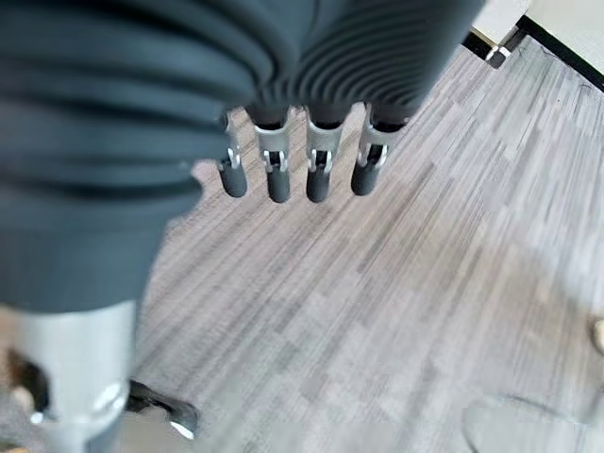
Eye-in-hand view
Query: What's the depth of the spot at 153,57 in this frame?
1) 5.6 centimetres
2) 10.7 centimetres
Result: 1)
Query: Please give distance of the spot at 568,322 from the spot at 470,71.
1) 137.8 centimetres
2) 96.9 centimetres
Result: 2)
Query: Between the spot at 245,295 and the spot at 392,270, how far is it?
1) 18.8 centimetres
2) 37.3 centimetres
3) 74.1 centimetres
Result: 2)
Query: I need to know: is the spot at 245,295 over 100 centimetres from the camera?
1) No
2) Yes
Result: 1)
